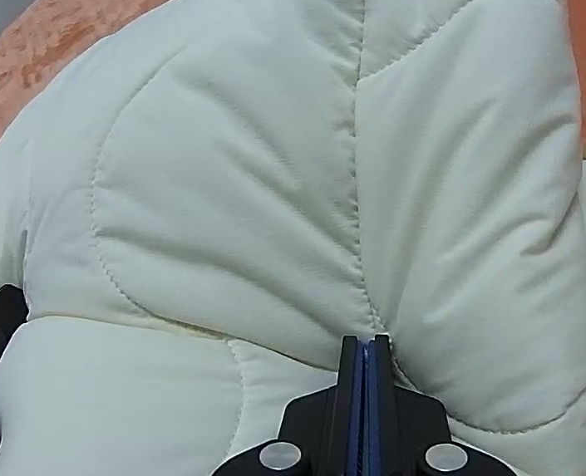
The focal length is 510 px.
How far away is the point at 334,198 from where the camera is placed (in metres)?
0.12

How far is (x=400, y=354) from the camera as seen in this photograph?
0.359 feet

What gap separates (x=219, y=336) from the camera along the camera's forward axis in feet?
0.41

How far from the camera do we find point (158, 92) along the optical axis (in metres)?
0.13

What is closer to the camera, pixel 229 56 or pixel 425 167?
pixel 425 167

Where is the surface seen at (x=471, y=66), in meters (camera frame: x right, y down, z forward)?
(0.037, -0.037, 0.101)

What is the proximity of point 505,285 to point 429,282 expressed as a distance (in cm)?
1.6

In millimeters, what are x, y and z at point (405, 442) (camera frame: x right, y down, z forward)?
(18, 35, 81)

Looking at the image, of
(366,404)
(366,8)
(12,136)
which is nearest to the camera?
(366,404)

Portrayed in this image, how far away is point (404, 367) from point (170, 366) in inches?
2.16

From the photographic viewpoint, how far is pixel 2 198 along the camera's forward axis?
0.17 m

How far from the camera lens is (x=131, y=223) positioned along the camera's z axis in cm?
12.9

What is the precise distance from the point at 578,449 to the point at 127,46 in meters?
0.16

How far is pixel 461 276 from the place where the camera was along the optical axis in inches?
3.82

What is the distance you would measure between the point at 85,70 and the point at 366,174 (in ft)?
0.35

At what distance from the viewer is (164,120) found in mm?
130

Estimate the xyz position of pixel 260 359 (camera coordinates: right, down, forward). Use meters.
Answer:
(-0.008, 0.029, 0.121)

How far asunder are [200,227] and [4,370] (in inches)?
3.03

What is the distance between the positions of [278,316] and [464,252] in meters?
0.05

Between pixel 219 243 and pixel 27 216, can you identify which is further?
pixel 27 216

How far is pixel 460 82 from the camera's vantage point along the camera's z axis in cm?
10.2

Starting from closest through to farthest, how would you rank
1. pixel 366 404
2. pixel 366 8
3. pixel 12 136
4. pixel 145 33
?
1. pixel 366 404
2. pixel 366 8
3. pixel 145 33
4. pixel 12 136

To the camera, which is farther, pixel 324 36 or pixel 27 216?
pixel 27 216
